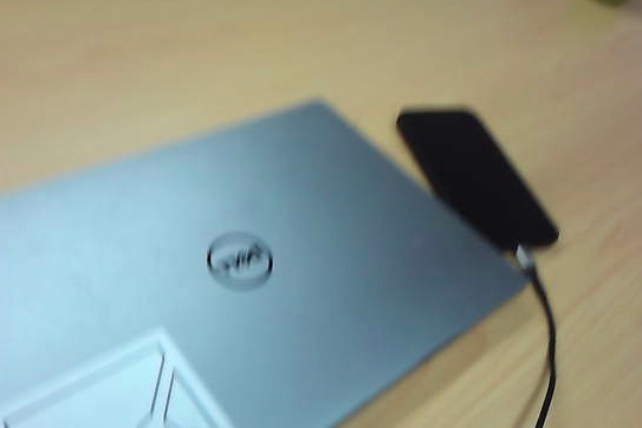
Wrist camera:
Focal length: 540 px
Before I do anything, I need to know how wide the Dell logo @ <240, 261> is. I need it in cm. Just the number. 3.9
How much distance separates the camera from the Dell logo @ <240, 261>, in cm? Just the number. 32.5
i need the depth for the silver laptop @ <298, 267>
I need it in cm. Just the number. 33.1
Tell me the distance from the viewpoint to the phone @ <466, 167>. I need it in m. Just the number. 0.442
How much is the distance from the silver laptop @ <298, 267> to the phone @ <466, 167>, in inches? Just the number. 7.7
